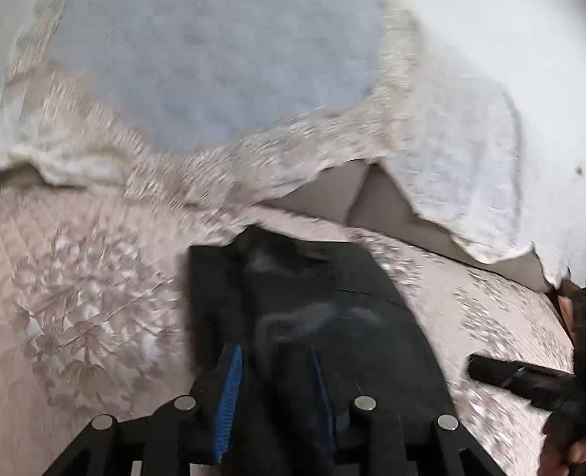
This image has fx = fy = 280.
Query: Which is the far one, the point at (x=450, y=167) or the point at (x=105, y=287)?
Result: the point at (x=450, y=167)
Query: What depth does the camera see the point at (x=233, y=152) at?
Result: approximately 39.1 cm
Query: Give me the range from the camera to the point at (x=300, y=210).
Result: approximately 49.8 cm
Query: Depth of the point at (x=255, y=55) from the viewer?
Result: approximately 36.8 cm
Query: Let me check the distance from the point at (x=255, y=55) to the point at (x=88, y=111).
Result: approximately 26.6 cm
